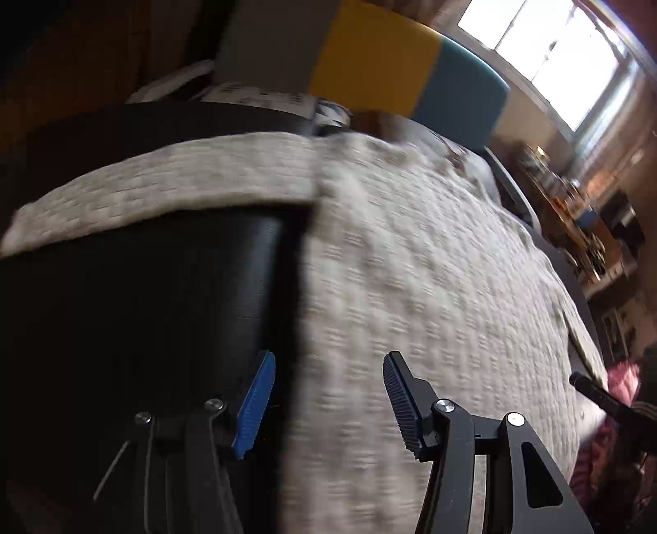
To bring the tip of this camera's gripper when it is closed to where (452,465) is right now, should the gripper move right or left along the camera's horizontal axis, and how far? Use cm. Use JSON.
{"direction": "right", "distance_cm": 3.2}

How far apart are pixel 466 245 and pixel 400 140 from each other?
561 millimetres

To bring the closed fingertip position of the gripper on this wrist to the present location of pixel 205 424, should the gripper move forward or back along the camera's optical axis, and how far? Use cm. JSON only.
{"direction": "back", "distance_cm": 6.7}

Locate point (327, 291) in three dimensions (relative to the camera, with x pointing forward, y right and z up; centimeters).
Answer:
(18.6, 0.0, -0.4)

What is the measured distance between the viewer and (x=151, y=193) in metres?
0.202

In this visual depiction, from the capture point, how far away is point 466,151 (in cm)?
74.9

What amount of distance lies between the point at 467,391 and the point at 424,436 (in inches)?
5.71

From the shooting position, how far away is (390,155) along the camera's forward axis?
13.07 inches

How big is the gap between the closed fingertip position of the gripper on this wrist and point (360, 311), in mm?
59

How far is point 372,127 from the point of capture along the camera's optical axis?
76.9 centimetres

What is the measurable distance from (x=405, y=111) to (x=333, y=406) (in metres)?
0.968

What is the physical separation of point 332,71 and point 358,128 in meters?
0.246

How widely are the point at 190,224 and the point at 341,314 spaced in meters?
0.159

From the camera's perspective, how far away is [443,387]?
6.78 inches

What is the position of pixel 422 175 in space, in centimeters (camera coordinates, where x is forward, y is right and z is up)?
(35.0, 14.9, 17.4)

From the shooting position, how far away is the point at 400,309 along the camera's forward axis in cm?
19.6

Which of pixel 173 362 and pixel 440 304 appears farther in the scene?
pixel 440 304

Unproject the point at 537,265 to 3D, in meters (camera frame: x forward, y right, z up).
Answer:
(0.364, 0.406, 0.039)

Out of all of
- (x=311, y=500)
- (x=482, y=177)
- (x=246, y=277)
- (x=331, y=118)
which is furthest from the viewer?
(x=482, y=177)

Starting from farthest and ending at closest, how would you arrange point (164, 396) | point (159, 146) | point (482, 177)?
point (482, 177) → point (159, 146) → point (164, 396)

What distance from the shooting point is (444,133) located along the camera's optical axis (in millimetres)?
782

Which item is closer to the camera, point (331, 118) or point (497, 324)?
point (497, 324)

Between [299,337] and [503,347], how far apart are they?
8.27 inches

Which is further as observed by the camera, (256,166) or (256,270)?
(256,166)

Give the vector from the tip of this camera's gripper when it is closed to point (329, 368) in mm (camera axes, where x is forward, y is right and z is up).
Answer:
(26, 1, -18)

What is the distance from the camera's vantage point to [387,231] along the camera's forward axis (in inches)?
9.55

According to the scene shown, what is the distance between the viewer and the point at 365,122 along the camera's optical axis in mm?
776
